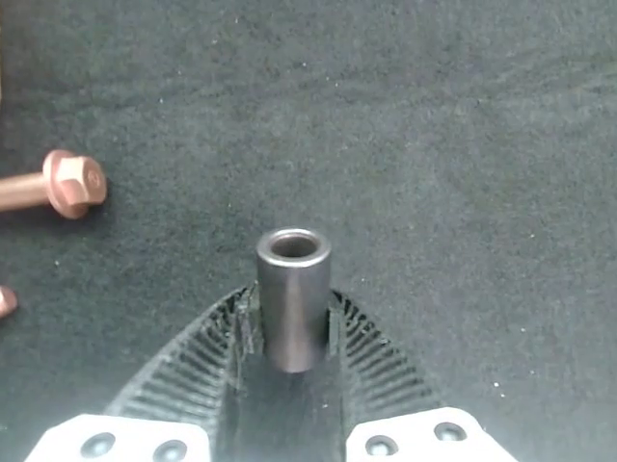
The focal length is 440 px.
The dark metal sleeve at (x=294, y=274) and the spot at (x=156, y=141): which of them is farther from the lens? The spot at (x=156, y=141).
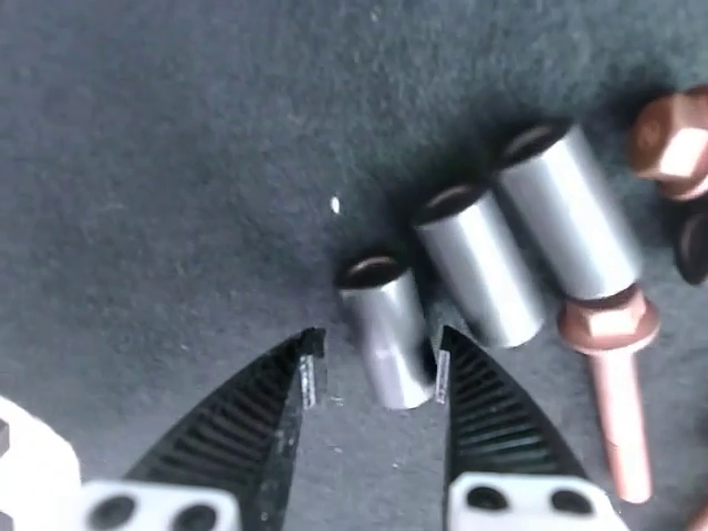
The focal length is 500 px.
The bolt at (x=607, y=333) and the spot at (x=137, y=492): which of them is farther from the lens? The bolt at (x=607, y=333).
